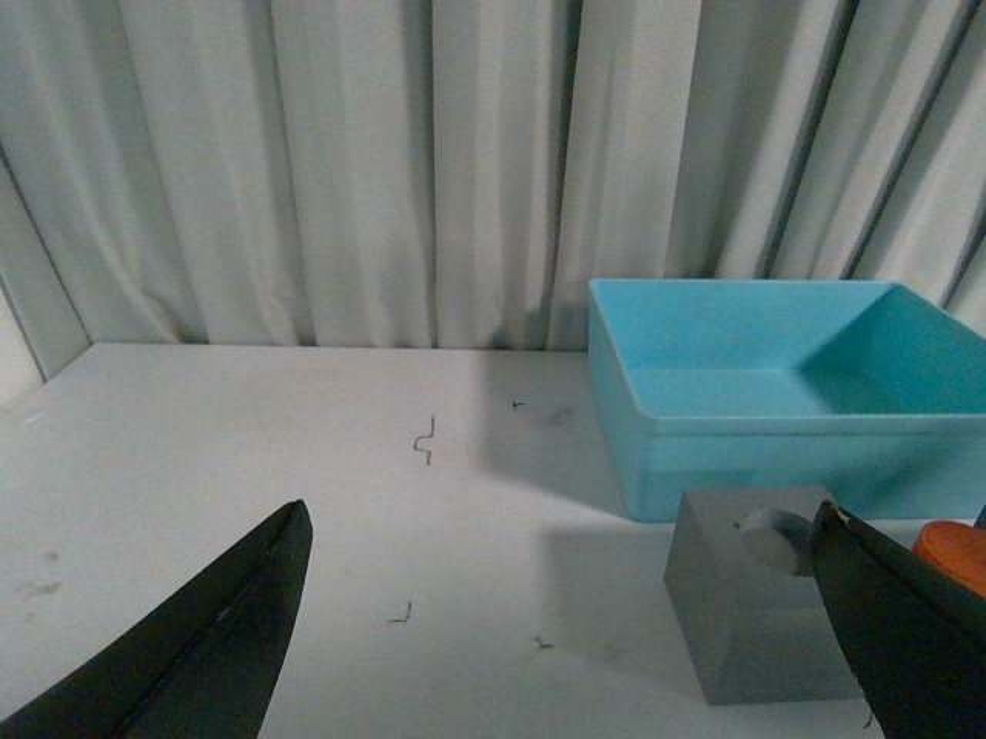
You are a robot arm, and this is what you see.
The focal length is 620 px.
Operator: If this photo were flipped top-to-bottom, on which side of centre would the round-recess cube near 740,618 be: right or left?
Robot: Right.
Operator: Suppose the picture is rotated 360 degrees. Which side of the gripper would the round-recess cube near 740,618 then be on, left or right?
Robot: Right.
